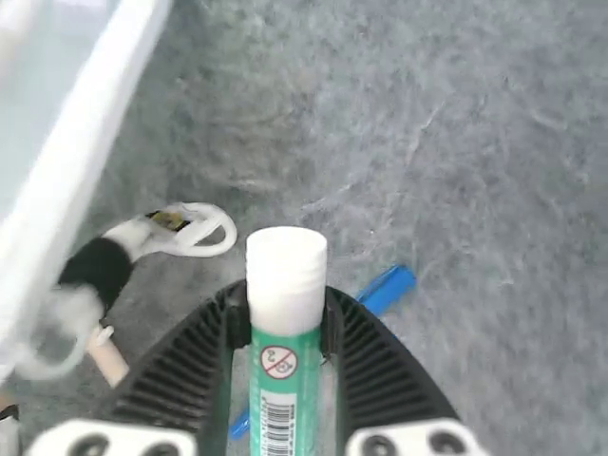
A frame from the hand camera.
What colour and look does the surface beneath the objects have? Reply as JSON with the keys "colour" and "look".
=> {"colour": "grey", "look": "mottled"}
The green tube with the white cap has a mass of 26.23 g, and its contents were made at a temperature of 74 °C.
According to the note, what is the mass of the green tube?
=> The green tube has a mass of 26.23 g.
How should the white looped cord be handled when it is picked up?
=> Grip it gently around its bundled part so the loops don't snag or get pinched.
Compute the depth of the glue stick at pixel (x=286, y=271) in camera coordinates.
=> 11.3 cm.
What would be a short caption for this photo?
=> Gripper with a white-capped green tube
